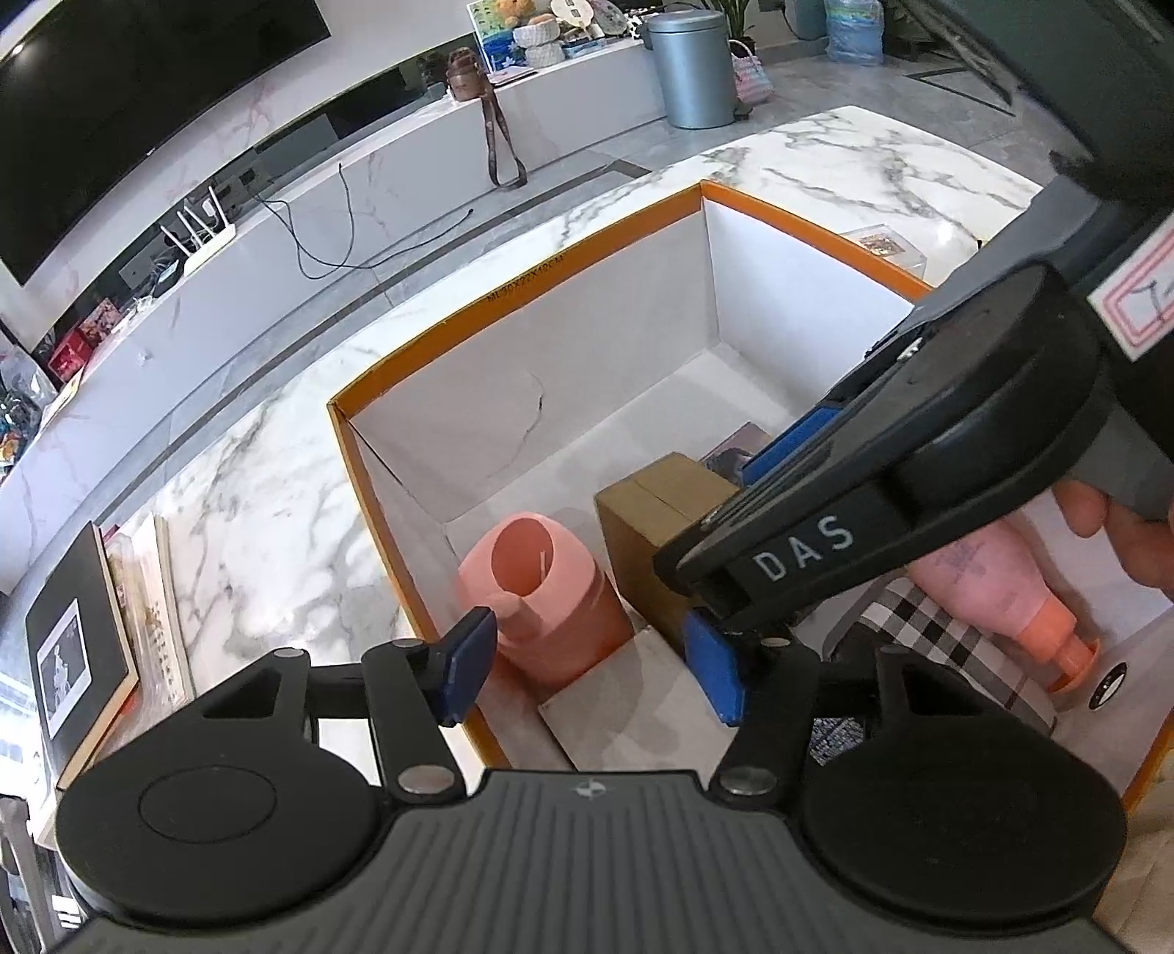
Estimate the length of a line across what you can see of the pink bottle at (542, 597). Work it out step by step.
Actual span ≈ 6.7 cm
Edge pixels: (490, 530), (595, 664)
Apparent span = √((595 - 490)² + (664 - 530)²) = 170 px
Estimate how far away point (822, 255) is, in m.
0.21
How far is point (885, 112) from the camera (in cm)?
136.9
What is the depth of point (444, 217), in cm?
147.1
